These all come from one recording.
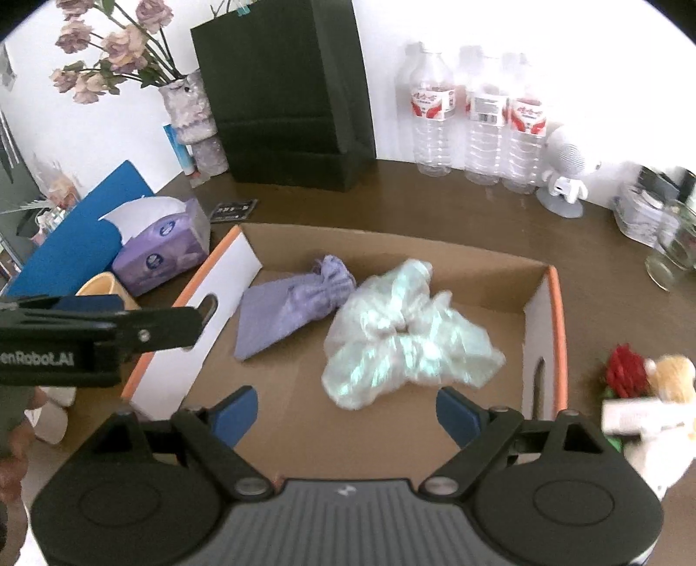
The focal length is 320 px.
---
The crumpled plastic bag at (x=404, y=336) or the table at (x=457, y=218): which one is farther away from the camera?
table
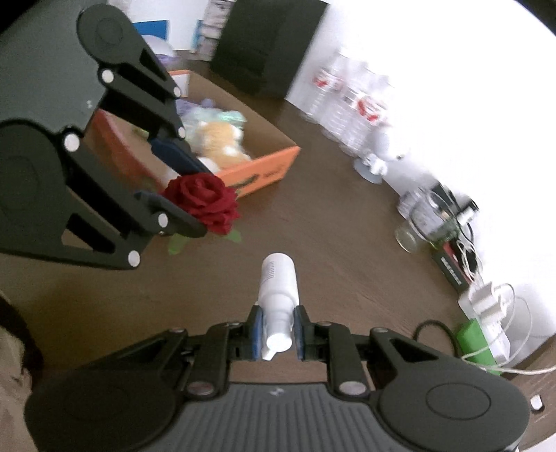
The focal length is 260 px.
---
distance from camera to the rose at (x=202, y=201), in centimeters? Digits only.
15.6
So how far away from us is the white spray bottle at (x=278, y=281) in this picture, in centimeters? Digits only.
15.3
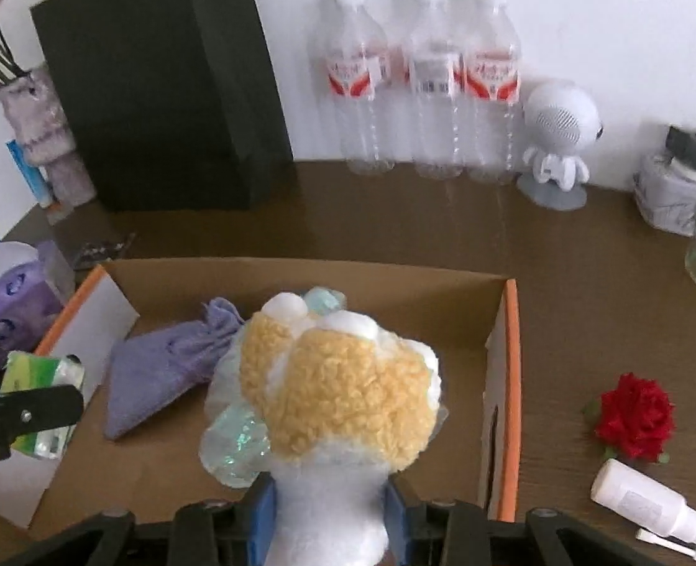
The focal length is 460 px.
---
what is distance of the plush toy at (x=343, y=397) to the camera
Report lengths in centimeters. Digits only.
12.2
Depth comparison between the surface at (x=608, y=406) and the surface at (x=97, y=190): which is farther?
surface at (x=97, y=190)
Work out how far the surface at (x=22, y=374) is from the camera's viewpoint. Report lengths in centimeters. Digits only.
18.6
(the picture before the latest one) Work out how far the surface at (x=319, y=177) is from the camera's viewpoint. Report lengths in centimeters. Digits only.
48.1
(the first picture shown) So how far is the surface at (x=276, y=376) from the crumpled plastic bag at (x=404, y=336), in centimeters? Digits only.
12.9
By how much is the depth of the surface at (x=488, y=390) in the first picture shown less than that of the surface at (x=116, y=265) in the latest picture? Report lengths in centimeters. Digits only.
10.3
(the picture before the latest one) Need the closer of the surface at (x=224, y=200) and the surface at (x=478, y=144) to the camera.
surface at (x=224, y=200)
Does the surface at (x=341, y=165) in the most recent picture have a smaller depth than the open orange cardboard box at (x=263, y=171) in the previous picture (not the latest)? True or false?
false
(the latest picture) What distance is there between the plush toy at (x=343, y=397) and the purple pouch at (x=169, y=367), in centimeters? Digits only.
23.2
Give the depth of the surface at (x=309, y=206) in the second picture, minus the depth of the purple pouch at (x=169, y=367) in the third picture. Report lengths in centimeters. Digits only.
10.8
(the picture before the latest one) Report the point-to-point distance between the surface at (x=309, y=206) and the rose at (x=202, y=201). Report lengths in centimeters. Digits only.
28.7
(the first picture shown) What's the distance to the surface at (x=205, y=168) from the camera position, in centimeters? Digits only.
59.1
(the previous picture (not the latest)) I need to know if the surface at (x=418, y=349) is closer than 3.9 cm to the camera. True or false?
false
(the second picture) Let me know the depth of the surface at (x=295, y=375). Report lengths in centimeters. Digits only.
26.0
